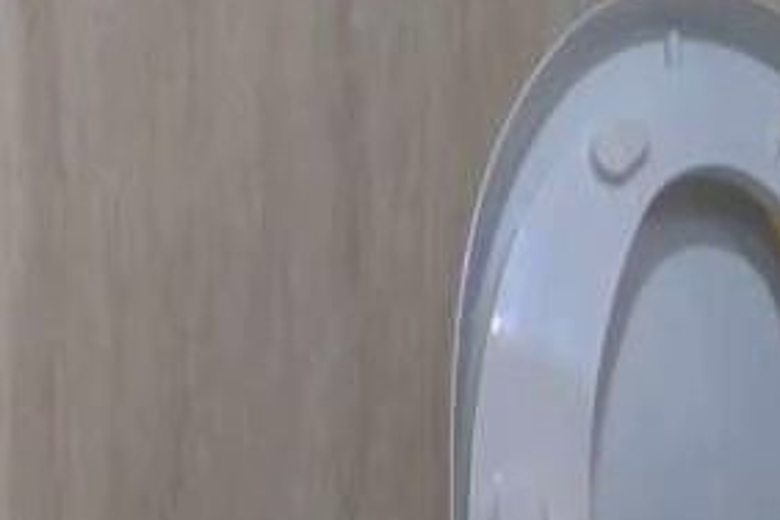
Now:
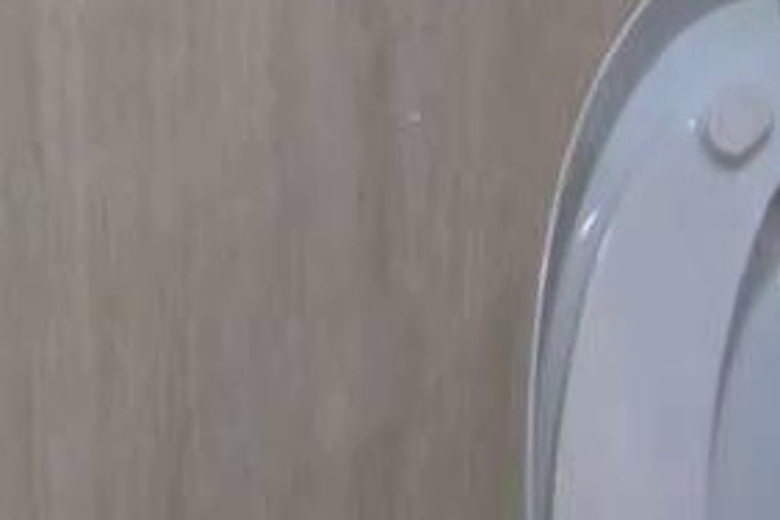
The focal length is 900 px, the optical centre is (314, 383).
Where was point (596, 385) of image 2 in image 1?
[506, 354]
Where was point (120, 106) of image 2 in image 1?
[130, 128]
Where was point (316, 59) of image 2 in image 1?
[297, 89]
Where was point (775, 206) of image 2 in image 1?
[650, 215]
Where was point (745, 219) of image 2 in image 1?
[624, 227]
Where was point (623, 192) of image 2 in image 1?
[531, 203]
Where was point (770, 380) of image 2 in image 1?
[653, 353]
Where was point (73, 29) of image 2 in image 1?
[90, 63]
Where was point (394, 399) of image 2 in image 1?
[364, 380]
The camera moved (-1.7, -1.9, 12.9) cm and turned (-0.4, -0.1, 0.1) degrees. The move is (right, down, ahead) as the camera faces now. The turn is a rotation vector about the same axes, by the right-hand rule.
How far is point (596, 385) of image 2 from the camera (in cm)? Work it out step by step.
In image 1: (506, 354)
Lens distortion: small
Without the rotation = (506, 354) rotated by (0.4, 0.1, -0.1) degrees = (508, 347)
Parallax in x = 508 - 596 = -88 px
Pixels from centre = 508 - 314 = 194 px
Depth = (focal length · move right - pixels from centre · move ahead) / parallax = (900 · (-1.7) - 194 · 12.9) / (-88) = (-1530 - 2502.6) / (-88) = -4032.6 / (-88) = 45.8 cm
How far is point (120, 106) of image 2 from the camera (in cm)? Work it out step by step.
In image 1: (130, 128)
Lens distortion: small, but non-square pixels can throw off triangulation
Estimated depth ≈ 74.8 cm
